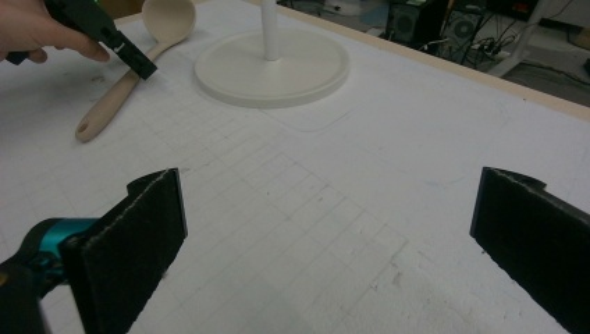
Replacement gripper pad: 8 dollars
Q1. closer one? the spot at [457, 311] / the spoon at [118, 89]
Reply in plain English.
A1. The spot at [457, 311], it seems.

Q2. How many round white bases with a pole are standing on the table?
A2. There is one.

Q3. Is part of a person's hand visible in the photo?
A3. Yes, part of a hand shows at the upper left.

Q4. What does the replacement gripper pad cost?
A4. 8 dollars

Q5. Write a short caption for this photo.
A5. A robot gripper's view of a white tabletop with a wooden utensil and a round white base on it.

